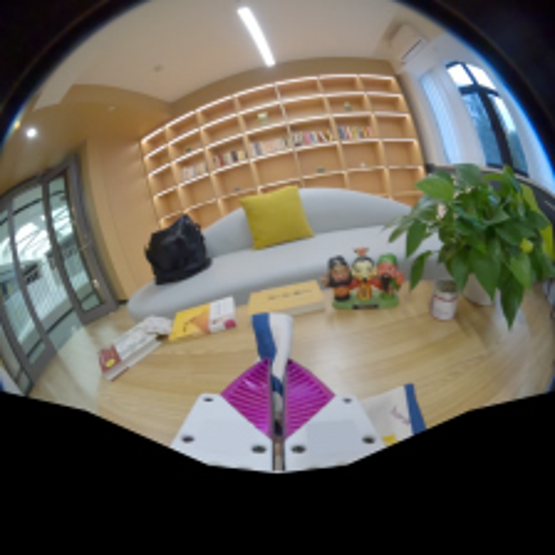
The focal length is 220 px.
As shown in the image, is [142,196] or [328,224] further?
[142,196]

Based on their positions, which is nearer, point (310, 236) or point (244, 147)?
point (310, 236)

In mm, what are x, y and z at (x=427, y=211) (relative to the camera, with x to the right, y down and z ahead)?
(324, -141, 371)

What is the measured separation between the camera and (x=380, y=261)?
49.2 centimetres

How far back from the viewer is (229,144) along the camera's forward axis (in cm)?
248.9

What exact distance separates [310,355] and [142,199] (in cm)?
306.2

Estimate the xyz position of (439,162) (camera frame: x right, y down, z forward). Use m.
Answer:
(2.070, -1.464, 1.849)

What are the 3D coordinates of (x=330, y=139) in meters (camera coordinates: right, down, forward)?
(0.686, -1.775, 2.346)

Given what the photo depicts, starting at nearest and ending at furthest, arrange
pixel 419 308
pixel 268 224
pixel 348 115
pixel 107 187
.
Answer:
pixel 419 308 < pixel 268 224 < pixel 107 187 < pixel 348 115

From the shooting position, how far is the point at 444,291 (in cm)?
36.4

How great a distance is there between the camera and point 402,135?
2.14m

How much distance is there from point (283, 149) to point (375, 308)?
2598 mm

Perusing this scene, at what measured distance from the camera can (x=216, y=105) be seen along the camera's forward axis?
203.5 cm

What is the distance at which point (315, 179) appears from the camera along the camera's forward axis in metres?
2.61

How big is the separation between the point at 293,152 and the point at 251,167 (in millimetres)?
569

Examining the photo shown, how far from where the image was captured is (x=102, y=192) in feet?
5.78

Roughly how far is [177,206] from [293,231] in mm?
2367

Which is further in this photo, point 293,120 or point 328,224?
point 293,120

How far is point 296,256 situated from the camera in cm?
111.4

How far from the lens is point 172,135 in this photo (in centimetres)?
226.8

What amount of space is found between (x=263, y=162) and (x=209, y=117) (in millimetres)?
1058

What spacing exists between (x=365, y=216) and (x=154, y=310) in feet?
4.71

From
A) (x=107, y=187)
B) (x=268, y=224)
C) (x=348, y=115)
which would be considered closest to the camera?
(x=268, y=224)
